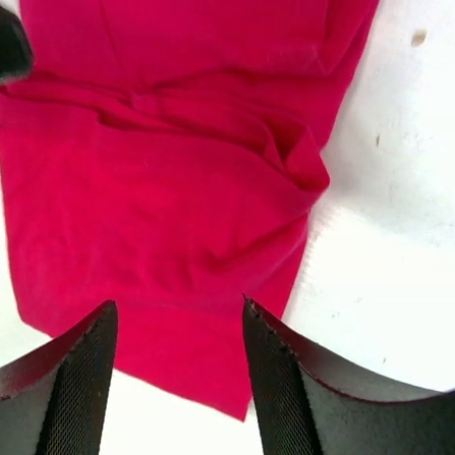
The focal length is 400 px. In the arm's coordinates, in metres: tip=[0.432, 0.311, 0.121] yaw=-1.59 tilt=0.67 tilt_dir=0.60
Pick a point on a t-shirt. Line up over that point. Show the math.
T-shirt: pixel (156, 204)
Going straight down, the gripper lands at: (248, 232)
Gap right in the image ~ -0.060 m
Gap up in the image ~ 0.010 m
Image right, in the arm's axes = (cos(yaw), sin(yaw)) = (cos(-1.59), sin(-1.59)) = (-0.019, -1.000)
Image up, in the arm's axes = (-sin(yaw), cos(yaw)) = (1.000, -0.019)
Move = gap right * image right + gap up * image up = -0.060 * (-0.019, -1.000) + 0.010 * (1.000, -0.019) = (0.011, 0.060) m
New position = tip + move = (0.432, 0.311) + (0.011, 0.060) = (0.443, 0.371) m
Distance to move = sqrt(0.011**2 + 0.060**2) = 0.061 m
Lined up before the move (within 0.02 m)? 0.061 >= 0.02, so no
